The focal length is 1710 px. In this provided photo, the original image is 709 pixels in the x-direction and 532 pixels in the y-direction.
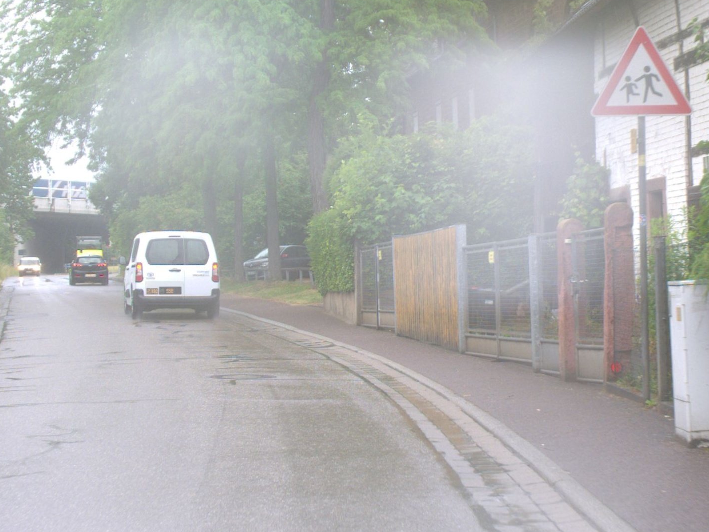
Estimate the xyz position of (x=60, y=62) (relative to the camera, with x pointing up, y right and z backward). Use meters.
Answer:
(7.56, -11.02, -64.09)

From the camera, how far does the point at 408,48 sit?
3834 cm

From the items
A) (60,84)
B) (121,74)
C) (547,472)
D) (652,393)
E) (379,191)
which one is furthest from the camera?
(60,84)

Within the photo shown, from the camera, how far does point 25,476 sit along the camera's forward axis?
36.8 feet

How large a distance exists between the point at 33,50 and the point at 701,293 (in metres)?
57.4

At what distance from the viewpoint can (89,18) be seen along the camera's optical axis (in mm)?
61307

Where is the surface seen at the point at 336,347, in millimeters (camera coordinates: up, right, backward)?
(-1173, -266, -24737)

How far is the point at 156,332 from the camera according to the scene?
93.5 feet

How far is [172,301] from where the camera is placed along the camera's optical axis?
3407 cm

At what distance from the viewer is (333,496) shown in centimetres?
984

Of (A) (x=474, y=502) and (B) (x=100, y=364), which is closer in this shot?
(A) (x=474, y=502)

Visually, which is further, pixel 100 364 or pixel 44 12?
pixel 44 12

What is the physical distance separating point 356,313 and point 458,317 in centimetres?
907

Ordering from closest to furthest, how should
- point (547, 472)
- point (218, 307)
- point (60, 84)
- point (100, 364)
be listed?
point (547, 472)
point (100, 364)
point (218, 307)
point (60, 84)

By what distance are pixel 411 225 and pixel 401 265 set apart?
2.70 meters

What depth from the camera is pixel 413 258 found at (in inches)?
1036

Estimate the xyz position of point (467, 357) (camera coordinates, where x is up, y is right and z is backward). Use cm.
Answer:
(-116, 145, -2200)

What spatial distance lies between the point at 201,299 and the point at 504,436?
2132cm

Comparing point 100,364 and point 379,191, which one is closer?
point 100,364

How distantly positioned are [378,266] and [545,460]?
18738 millimetres

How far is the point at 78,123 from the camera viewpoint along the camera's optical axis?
72.5 metres

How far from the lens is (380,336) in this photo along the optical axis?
2644 centimetres

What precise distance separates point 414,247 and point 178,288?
9.00 meters
